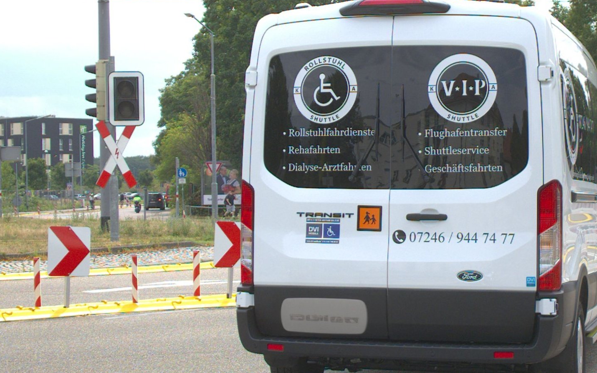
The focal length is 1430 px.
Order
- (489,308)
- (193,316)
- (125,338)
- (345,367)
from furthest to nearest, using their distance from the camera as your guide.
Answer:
(193,316)
(125,338)
(345,367)
(489,308)

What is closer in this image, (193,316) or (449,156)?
(449,156)

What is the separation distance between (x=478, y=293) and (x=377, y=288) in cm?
57

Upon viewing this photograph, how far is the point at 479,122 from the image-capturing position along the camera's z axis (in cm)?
796

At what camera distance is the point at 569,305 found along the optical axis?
26.2ft

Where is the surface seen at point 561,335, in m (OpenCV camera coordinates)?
(1.43, 0.80, 7.76)

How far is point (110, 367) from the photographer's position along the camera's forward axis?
34.9ft

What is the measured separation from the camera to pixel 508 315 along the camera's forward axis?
25.7ft

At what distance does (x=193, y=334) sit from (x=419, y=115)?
17.7 feet

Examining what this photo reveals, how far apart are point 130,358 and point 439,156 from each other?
13.4 feet

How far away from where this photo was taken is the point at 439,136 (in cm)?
793

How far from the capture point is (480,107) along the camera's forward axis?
8076 millimetres

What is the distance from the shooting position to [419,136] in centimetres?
801

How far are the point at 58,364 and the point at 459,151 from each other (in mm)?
4243

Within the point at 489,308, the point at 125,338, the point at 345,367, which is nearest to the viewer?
the point at 489,308

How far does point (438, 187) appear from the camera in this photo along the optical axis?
7983 millimetres

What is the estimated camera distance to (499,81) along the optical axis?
7.94 metres

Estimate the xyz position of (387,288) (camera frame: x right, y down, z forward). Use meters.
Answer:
(0.50, 0.57, 8.01)

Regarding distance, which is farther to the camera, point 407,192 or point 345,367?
point 345,367

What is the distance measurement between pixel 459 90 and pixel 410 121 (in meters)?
0.33

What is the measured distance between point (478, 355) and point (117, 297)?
8876 mm

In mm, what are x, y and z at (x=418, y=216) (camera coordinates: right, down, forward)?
(672, 169, 7988)

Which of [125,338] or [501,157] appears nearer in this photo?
[501,157]
